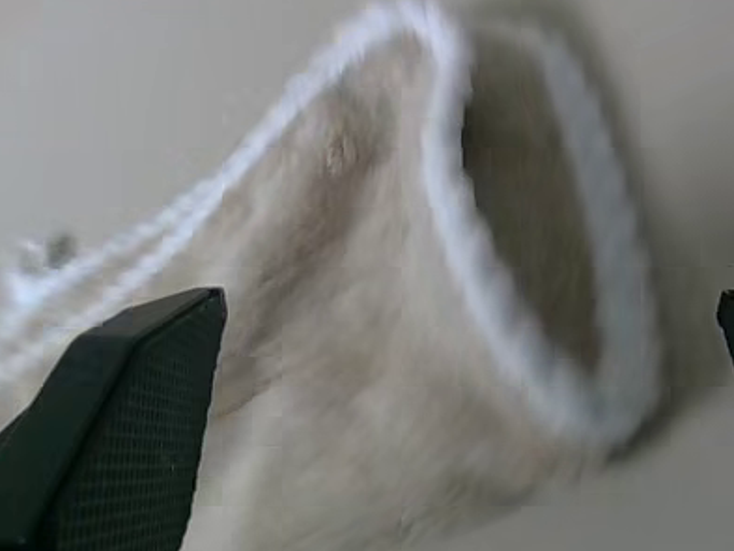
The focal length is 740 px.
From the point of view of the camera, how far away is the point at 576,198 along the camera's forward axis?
139 mm

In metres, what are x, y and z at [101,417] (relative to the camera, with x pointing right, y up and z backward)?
(-0.023, -0.012, -0.066)

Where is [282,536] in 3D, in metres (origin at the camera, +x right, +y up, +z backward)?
(-0.018, -0.056, -0.161)

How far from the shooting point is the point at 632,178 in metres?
0.136

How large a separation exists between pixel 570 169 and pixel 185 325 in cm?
8.5

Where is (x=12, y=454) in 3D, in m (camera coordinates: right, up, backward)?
(-0.030, -0.015, -0.063)

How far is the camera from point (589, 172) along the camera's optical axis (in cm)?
14.0

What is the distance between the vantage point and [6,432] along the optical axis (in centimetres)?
6.9

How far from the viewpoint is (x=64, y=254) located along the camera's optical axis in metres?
0.265

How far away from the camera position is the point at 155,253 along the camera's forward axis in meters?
0.222

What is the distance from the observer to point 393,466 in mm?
145

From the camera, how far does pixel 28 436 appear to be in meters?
0.065

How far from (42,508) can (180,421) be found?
0.092ft

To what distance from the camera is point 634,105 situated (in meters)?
0.141

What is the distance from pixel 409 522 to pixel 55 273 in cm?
17.7
